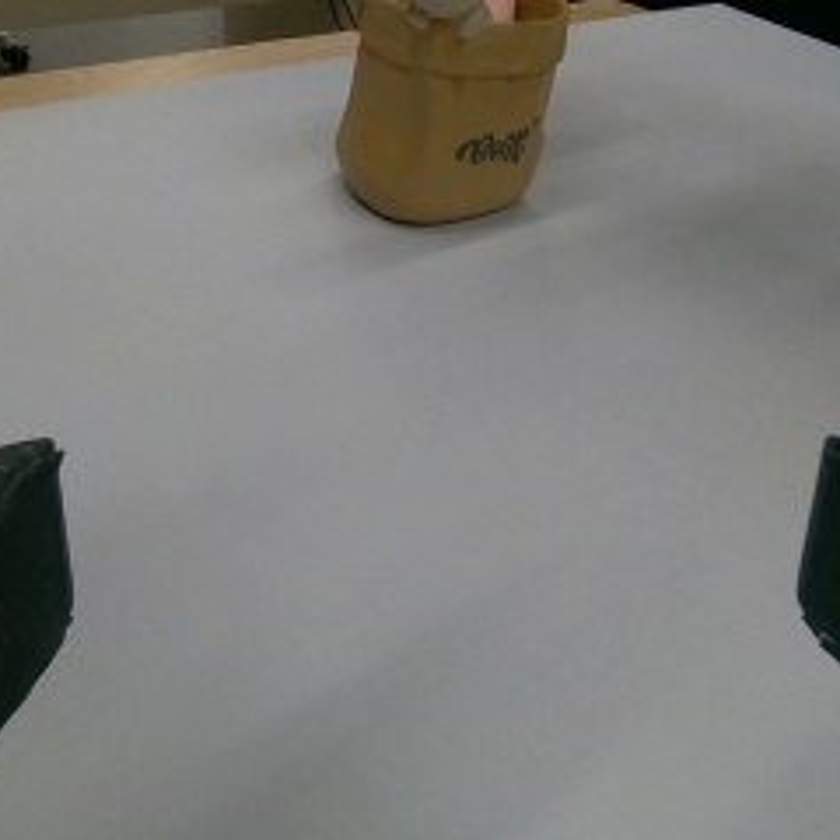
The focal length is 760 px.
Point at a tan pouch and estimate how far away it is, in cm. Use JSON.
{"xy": [449, 96], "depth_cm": 27.3}
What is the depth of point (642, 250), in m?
0.311
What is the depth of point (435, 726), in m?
0.158
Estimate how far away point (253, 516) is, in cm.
19.5
